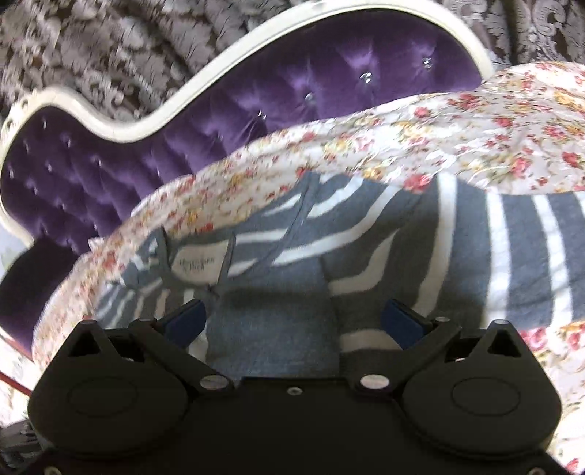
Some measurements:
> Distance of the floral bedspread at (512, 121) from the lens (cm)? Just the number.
20.2
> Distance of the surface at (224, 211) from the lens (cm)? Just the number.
33.2
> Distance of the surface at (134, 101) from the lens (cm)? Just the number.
48.1
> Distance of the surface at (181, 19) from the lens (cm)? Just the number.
32.9
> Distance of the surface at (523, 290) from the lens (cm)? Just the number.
11.0
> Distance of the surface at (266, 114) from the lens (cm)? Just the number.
40.2
